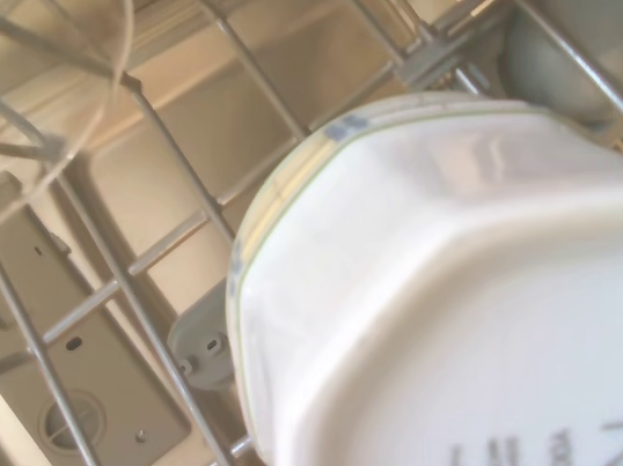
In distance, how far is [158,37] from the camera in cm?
48.0

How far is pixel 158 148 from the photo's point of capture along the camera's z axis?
0.48 m

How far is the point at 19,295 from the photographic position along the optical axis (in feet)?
1.40

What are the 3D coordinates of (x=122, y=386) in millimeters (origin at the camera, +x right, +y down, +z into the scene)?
(-117, 95, 430)

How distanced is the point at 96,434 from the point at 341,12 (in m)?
0.33

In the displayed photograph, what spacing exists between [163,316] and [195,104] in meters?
0.15

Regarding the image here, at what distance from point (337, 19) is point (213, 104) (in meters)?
0.11

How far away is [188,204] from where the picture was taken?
480mm

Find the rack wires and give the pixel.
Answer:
(131, 291)

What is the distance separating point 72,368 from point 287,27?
0.28 m

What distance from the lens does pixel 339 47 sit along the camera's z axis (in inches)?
19.76

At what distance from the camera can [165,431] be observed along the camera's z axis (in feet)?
1.41

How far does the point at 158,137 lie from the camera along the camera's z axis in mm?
481

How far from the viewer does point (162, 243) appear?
0.47m

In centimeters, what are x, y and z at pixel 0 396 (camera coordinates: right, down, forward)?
(-18.9, 9.9, 42.4)

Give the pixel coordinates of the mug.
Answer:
(463, 332)
